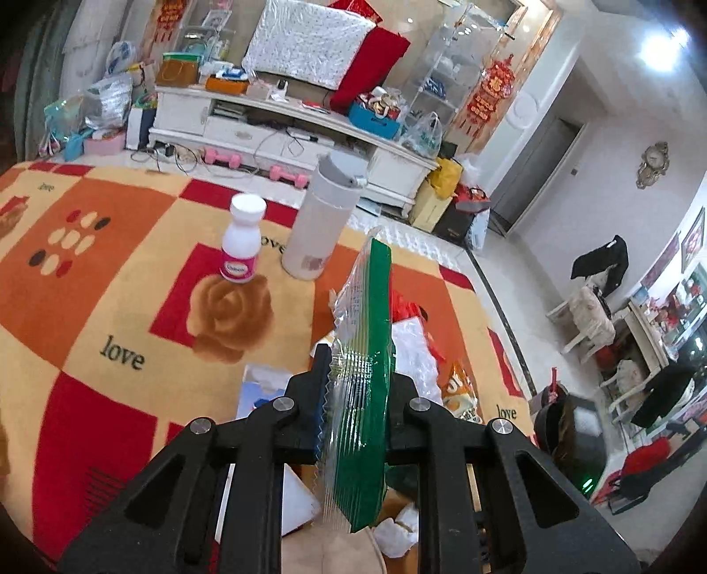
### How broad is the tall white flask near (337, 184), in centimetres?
5.9 cm

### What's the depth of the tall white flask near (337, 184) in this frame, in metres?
0.287 m

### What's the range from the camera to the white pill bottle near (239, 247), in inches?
11.7 in

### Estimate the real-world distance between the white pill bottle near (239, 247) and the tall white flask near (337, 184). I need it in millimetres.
134 mm

